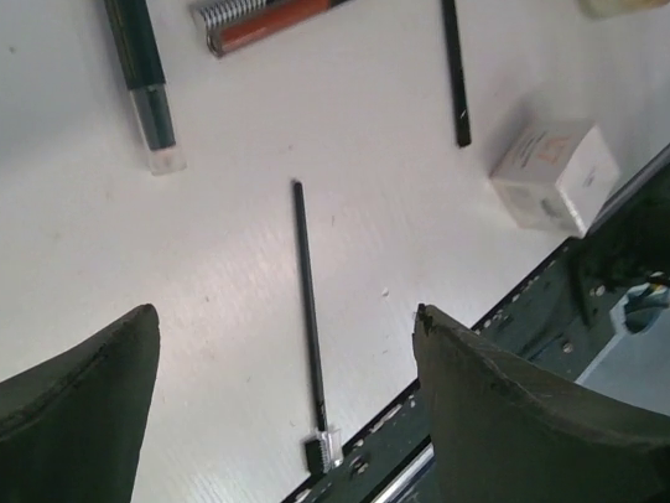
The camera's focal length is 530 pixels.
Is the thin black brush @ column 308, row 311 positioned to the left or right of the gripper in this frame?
right

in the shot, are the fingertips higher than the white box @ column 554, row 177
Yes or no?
no

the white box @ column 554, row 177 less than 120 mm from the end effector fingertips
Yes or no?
no

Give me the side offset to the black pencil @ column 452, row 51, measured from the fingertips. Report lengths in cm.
right 10.1 cm

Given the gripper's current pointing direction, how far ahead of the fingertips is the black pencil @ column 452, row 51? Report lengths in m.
0.219 m

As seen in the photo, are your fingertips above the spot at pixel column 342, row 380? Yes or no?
yes

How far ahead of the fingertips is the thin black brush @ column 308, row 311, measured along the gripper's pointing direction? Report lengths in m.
0.083 m

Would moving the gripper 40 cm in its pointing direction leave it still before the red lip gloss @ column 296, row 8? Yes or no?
no

